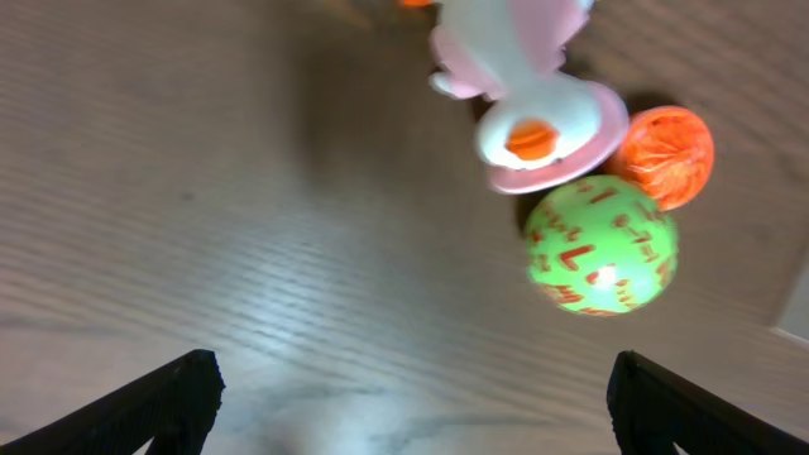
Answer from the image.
Operator: Sliding the green numbered ball straight sideways out of the frame, which way is the longer trip, left or right? Answer in JSON.
Robot: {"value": "left"}
Operator: Would you need to add to the green numbered ball's x-coordinate to reach the centre's x? Answer in JSON.
Robot: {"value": "no"}
Operator: Which half of the frame is the better place to drop a tool that must not touch the pink-and-white duck toy, left or right? Answer in JSON.
Robot: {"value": "left"}
